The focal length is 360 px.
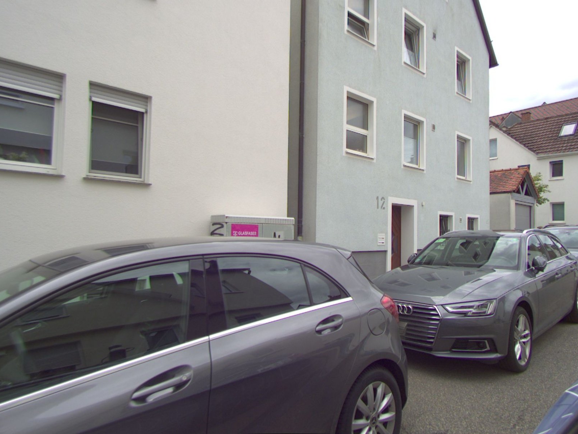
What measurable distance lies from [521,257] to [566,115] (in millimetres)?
26159

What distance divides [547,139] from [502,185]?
37.4 ft

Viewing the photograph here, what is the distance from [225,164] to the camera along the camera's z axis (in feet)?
20.3

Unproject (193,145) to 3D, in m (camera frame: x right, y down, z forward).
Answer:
(-1.55, -1.12, 5.81)

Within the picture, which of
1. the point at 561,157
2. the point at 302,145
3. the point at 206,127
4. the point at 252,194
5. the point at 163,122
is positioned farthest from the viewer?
the point at 561,157

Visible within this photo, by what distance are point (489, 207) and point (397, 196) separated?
5728 mm

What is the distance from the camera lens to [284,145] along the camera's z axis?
7059mm

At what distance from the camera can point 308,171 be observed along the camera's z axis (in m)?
7.85

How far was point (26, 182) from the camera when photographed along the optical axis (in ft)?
14.3

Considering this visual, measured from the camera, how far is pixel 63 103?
4.73 metres

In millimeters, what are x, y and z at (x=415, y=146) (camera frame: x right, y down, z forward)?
(3696, -1989, 10450)

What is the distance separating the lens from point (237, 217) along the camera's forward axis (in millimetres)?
5659

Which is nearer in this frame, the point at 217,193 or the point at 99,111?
the point at 99,111

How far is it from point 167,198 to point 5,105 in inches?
89.0

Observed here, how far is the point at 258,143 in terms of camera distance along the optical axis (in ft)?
21.8

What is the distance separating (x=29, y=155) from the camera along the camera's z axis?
4557 mm

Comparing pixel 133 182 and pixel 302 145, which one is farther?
pixel 302 145

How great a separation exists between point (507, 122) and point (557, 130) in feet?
17.4

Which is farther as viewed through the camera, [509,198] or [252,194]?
[509,198]

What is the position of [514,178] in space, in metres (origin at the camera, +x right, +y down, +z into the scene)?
(9.71, -1.59, 15.43)

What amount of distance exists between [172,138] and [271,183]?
2025mm

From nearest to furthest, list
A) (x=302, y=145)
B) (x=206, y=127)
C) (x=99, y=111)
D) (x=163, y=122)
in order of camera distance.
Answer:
1. (x=99, y=111)
2. (x=163, y=122)
3. (x=206, y=127)
4. (x=302, y=145)

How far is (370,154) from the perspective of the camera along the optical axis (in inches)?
343
